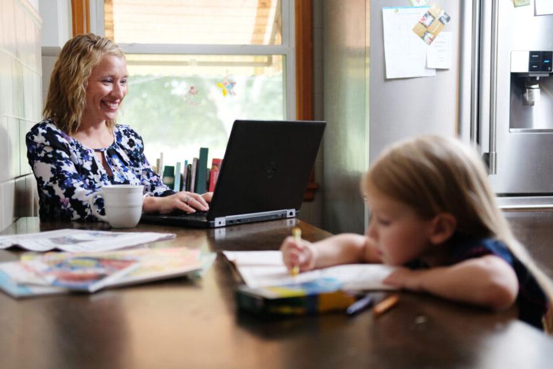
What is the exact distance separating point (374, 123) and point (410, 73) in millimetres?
258

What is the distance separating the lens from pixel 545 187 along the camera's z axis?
2670 mm

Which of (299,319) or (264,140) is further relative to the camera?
(264,140)

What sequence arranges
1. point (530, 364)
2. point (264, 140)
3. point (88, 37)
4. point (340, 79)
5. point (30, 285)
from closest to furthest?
point (530, 364) → point (30, 285) → point (264, 140) → point (88, 37) → point (340, 79)

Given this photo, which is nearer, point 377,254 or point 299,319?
point 299,319

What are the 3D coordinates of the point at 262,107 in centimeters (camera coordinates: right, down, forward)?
(-8, -42, 344)

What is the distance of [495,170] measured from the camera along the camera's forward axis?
2.62m

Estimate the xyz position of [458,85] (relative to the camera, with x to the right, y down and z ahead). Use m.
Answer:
(0.77, -0.42, 2.64)

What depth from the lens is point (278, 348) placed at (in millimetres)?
556

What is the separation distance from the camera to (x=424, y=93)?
2.64 metres

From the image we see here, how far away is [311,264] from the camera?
0.85 metres

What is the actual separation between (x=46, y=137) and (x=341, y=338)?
1421mm

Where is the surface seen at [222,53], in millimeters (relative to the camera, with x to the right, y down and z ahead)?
(-288, -703, 3348)

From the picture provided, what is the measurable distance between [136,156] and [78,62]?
0.36 m

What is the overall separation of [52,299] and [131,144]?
1398mm

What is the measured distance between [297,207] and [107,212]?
0.50 m

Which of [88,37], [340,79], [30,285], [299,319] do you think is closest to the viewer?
[299,319]

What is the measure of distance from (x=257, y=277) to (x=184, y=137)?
2599 millimetres

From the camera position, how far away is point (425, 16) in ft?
8.54

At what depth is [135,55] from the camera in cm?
331

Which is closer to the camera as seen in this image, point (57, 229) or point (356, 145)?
point (57, 229)

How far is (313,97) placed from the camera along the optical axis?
3420 mm

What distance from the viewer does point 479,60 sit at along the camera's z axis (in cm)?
261
